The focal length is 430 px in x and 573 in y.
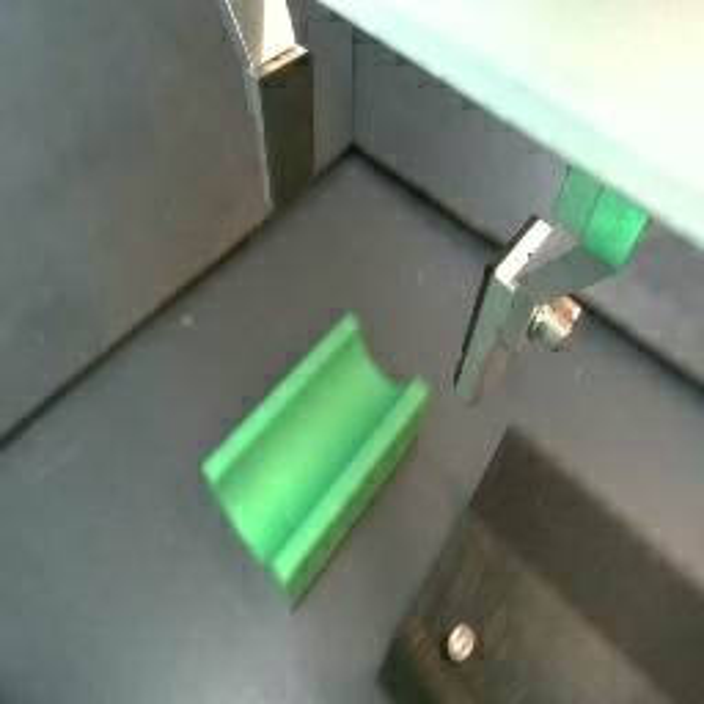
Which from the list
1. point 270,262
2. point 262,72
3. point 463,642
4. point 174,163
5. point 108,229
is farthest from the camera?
point 270,262

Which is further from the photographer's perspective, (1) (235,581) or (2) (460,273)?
(2) (460,273)

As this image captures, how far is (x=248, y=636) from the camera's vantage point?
0.198m

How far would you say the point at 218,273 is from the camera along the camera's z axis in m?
0.305

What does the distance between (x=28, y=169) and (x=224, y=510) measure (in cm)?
18.0

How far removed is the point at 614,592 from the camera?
0.192 m

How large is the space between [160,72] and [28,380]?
164 millimetres

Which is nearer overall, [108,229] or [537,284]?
[537,284]

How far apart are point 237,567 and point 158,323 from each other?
0.137m

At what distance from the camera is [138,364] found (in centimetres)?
26.7

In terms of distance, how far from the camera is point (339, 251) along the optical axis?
31.9cm

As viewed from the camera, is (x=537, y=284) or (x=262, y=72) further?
(x=262, y=72)

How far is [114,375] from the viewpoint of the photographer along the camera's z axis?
26.3 centimetres

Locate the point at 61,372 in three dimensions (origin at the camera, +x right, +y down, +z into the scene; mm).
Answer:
(-165, 8, 250)

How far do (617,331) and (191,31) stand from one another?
0.324 metres

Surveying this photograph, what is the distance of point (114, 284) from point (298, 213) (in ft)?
0.456

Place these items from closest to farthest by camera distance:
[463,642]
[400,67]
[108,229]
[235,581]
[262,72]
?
1. [262,72]
2. [463,642]
3. [235,581]
4. [108,229]
5. [400,67]

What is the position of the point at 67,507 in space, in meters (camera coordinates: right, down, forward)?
(-0.145, 0.060, 0.224)

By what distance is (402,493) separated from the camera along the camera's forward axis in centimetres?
23.3

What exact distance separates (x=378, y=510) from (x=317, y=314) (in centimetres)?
10.9

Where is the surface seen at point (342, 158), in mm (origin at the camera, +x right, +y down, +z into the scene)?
(-1, -128, 372)

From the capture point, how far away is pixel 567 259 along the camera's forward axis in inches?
4.02

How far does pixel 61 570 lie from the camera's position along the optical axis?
209 mm
